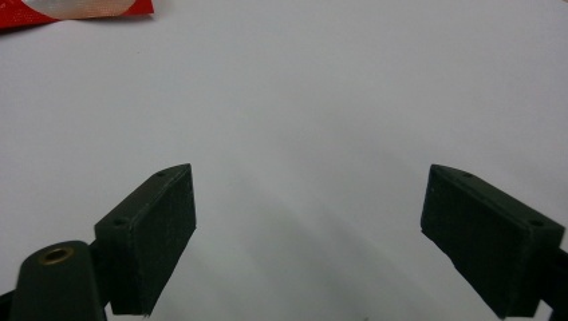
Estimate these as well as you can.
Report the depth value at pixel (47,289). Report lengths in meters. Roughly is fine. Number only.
0.05
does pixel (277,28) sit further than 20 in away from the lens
No
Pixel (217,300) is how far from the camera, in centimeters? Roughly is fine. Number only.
12
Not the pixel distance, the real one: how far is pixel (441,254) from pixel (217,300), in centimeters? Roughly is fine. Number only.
10
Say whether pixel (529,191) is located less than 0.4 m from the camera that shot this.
Yes
